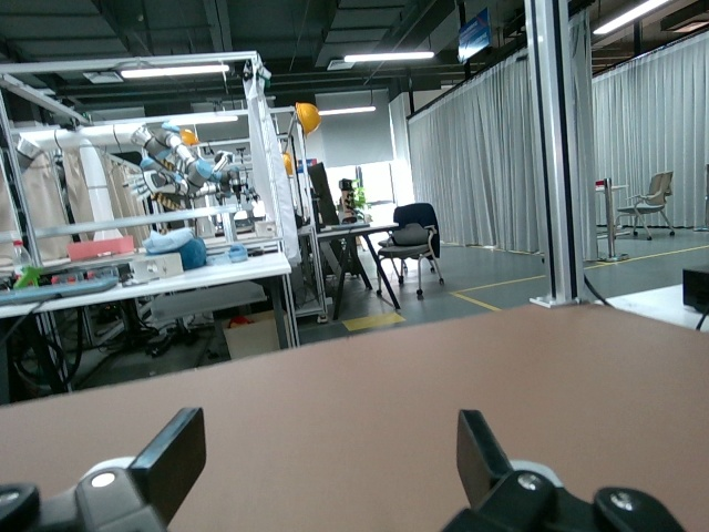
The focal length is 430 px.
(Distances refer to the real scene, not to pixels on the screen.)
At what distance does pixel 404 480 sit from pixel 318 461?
0.069m

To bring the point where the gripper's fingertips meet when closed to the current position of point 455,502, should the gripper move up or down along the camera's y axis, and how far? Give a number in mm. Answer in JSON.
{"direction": "down", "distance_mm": 79}

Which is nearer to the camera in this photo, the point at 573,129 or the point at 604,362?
the point at 604,362

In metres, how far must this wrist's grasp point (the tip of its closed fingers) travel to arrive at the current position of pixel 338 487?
0.148

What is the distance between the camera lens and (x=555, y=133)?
0.587 meters

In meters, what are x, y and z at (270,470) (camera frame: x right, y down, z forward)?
(-0.064, 0.147, 0.314)

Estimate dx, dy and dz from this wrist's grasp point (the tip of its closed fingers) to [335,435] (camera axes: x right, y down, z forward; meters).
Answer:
(-0.008, 0.072, 0.187)

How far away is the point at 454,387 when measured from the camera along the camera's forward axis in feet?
1.337

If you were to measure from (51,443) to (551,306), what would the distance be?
2.012 ft

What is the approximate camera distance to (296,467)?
31.3cm

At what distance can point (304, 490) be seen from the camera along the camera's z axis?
0.287 metres

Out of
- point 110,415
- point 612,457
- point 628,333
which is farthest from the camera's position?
point 628,333

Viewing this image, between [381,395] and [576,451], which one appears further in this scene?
[381,395]

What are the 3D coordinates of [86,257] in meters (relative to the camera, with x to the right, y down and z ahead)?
(-1.586, -0.076, 2.492)

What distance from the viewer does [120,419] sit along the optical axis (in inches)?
16.70

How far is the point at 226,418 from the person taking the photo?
0.399 metres

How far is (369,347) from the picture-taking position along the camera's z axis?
1.768ft

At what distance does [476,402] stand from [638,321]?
0.908 feet

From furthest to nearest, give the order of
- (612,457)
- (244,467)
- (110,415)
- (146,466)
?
(110,415), (244,467), (612,457), (146,466)

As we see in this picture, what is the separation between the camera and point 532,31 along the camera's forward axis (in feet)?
1.916

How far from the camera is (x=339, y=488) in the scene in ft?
0.936

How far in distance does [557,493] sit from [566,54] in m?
0.623

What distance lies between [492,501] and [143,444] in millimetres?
363

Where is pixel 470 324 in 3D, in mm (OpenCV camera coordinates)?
(151, 72, 578)

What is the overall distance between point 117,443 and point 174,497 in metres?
0.309

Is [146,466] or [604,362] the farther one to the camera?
[604,362]

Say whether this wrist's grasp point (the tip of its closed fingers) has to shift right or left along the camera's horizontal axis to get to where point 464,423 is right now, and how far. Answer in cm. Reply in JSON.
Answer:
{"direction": "right", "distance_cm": 4.5}
